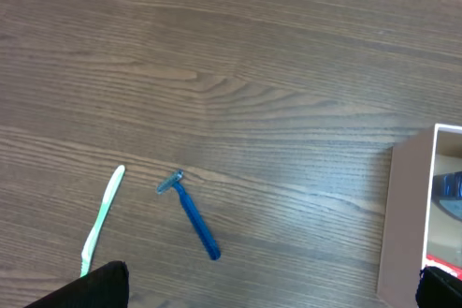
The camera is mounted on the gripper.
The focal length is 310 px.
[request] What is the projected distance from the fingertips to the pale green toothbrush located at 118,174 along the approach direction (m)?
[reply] About 0.258m.
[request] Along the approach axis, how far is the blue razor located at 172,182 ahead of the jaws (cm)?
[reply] About 25.4cm.
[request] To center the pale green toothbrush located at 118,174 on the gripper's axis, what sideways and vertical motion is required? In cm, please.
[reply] Left 19.3cm, down 9.6cm.
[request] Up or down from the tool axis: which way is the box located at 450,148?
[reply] Down.
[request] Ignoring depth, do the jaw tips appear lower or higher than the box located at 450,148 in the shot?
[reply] Lower.
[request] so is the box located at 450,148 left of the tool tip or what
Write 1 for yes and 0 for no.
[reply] 0
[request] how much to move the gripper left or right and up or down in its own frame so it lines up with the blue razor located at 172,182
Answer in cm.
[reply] Left 12.6cm, down 10.4cm.
